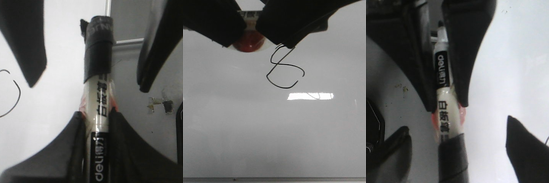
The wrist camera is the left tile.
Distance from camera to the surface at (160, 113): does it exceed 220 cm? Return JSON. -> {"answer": false}
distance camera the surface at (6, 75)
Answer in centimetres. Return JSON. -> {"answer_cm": 32.8}
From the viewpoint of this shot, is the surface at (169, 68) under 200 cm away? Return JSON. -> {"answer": true}
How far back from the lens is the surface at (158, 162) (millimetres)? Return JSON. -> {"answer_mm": 69}
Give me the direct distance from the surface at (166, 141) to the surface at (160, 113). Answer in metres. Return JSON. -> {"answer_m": 0.154}
